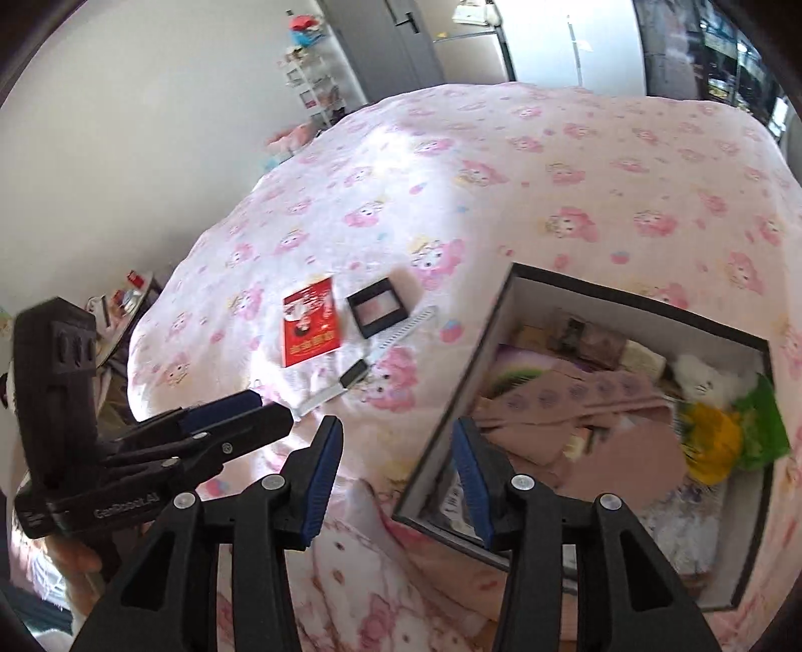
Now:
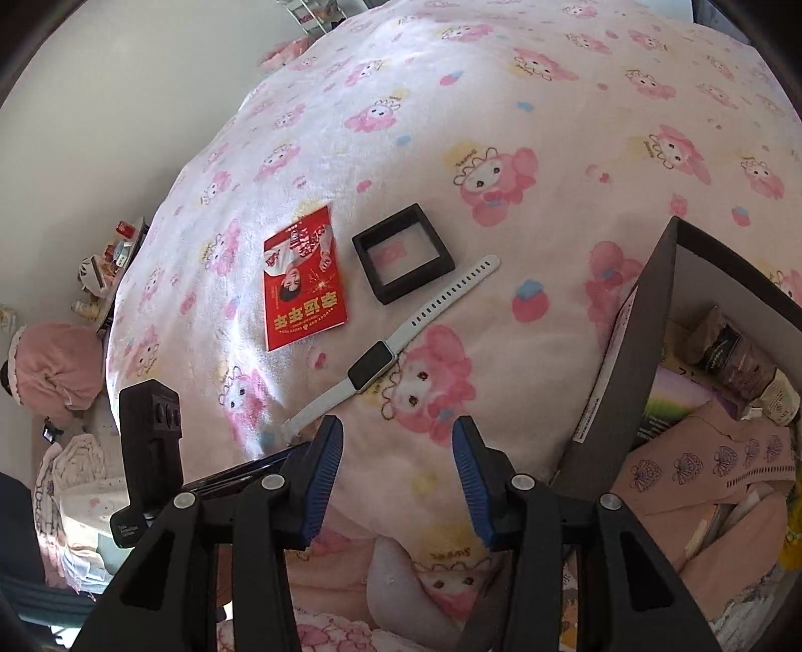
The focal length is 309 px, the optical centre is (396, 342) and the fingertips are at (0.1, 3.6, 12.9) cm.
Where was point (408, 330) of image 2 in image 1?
[379, 351]
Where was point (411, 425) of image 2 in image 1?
[378, 404]
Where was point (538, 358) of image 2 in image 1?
[454, 360]
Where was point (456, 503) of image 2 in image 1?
[405, 446]
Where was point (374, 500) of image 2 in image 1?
[351, 453]
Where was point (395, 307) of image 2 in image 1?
[371, 339]
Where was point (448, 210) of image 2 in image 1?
[407, 282]
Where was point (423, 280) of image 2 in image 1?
[389, 324]
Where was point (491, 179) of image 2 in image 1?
[435, 261]
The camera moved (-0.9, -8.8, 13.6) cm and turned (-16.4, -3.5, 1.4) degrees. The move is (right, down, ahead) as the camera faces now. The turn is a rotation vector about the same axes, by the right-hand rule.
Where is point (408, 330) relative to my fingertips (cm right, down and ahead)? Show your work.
Match in image 1: (379, 351)
Lens distortion: small
Corrected for the turn = (379, 351) rotated by (16.4, 3.5, -1.4) degrees = (397, 261)
Disparity in y = 261 - 330 = -69 px
Pixels from centre = 261 - 342 = -81 px
Depth = (focal length × move down - pixels from centre × move ahead) / disparity = (309 × (-8.8) - (-81) × 13.6) / (-69) = (-2719.2 - (-1101.6)) / (-69) = -1617.6 / (-69) = 23.4 cm
Right of the camera = (x - centre x) × depth / focal length = (408 - 396) × 23.4 / 309 = 0.9 cm
Down from the camera = (y - centre y) × depth / focal length = (330 - 342) × 23.4 / 309 = -0.9 cm
From the fingertips = (right, down, depth) - fingertips = (0.9, -0.9, 23.4) - (0.1, 3.6, 12.9) = (0.8, -4.5, 10.5) cm
Would closing now pinch that exact spot? no
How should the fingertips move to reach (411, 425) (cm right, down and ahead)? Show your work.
Match in image 1: (378, 404)
Lens distortion: small
Corrected for the turn = (378, 404) rotated by (16.4, 3.5, -1.4) degrees = (398, 315)
Disparity in y = 315 - 425 = -110 px
Pixels from centre = 315 - 342 = -27 px
Depth = (focal length × move down - pixels from centre × move ahead) / disparity = (309 × (-8.8) - (-27) × 13.6) / (-110) = (-2719.2 - (-367.2)) / (-110) = -2352 / (-110) = 21.4 cm
Right of the camera = (x - centre x) × depth / focal length = (411 - 396) × 21.4 / 309 = 1.0 cm
Down from the camera = (y - centre y) × depth / focal length = (425 - 342) × 21.4 / 309 = 5.7 cm
From the fingertips = (right, down, depth) - fingertips = (1.0, 5.7, 21.4) - (0.1, 3.6, 12.9) = (0.9, 2.1, 8.5) cm
Would closing now pinch that exact spot? no
